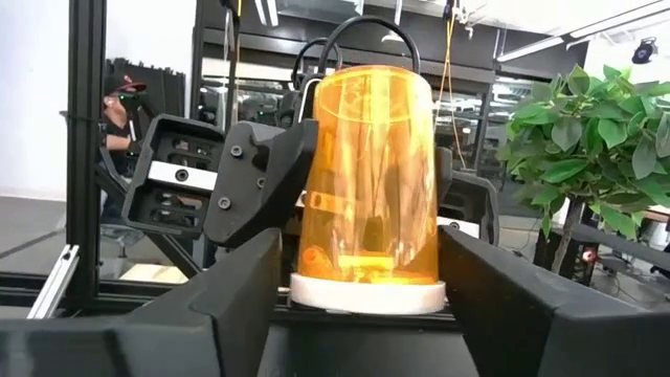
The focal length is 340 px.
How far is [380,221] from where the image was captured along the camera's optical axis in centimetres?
8.8

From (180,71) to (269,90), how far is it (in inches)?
39.23

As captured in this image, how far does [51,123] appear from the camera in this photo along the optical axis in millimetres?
3490

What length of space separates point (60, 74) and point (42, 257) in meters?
2.118

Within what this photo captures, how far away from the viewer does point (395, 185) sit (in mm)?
90

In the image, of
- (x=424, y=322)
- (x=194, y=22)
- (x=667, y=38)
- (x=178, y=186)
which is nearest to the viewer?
(x=178, y=186)

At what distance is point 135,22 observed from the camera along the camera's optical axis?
3.199 meters

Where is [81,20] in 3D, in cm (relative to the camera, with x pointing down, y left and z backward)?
(-23.5, 35.8, -47.5)

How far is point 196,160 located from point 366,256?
0.125 metres

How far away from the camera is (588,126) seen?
330mm

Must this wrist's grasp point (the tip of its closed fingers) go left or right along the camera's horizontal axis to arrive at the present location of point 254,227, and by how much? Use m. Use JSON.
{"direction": "left", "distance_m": 0.040}

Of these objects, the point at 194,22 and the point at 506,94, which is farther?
the point at 506,94

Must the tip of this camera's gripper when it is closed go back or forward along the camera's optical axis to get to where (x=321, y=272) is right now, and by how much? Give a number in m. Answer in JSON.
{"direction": "back", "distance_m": 0.021}

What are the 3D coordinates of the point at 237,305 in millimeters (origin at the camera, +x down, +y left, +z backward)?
(24, 19, -68)

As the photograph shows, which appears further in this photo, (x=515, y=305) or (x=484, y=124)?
(x=484, y=124)

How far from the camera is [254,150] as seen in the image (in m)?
0.154

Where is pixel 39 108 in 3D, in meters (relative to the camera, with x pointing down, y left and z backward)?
(-0.799, 3.032, -3.454)

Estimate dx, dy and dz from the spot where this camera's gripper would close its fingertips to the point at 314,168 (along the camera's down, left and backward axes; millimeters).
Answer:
(-24, 16, 10)

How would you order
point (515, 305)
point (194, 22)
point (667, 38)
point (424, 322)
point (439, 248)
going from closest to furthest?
point (515, 305)
point (439, 248)
point (424, 322)
point (194, 22)
point (667, 38)

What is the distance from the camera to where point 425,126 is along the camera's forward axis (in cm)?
9.7

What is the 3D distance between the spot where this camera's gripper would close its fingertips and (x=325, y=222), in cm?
2.3

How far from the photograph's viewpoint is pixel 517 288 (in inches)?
2.62

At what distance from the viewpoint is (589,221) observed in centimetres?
316.2

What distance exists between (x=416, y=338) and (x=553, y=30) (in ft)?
15.461

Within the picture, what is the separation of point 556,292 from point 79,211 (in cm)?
61.8

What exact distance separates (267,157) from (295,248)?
5.7 centimetres
